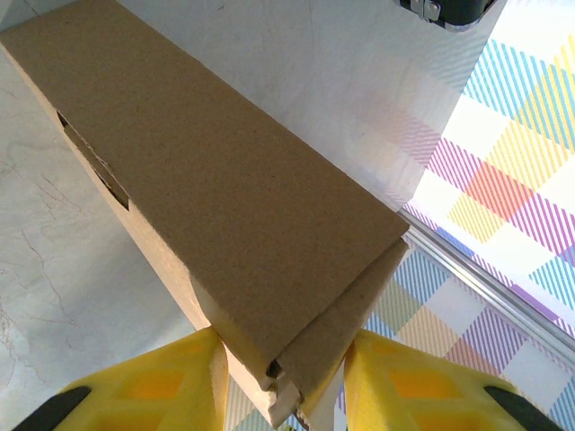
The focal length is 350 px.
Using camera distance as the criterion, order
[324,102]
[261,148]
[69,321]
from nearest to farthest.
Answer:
[261,148] < [69,321] < [324,102]

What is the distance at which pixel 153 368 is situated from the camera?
0.231ft

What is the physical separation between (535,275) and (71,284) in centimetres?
72.0

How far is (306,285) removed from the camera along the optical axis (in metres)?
0.08

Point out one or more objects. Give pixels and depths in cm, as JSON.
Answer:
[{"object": "paper box", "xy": [225, 206], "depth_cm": 8.6}]

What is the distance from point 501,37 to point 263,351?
51.9 centimetres

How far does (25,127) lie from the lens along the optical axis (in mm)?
140

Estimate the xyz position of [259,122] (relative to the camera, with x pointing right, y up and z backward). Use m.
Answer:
(-0.007, 0.027, -0.100)

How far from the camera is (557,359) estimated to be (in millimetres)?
660

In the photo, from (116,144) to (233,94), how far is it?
1.43 inches

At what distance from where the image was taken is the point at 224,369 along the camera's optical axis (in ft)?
0.27

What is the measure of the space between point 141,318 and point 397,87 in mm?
327

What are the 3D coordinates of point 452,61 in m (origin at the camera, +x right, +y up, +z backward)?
(0.200, 0.182, -0.411)

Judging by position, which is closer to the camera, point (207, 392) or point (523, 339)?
point (207, 392)

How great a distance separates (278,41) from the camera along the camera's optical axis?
0.668ft

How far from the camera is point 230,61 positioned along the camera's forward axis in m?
0.19

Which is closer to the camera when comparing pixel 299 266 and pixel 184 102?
pixel 299 266

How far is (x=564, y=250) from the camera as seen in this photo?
0.55m
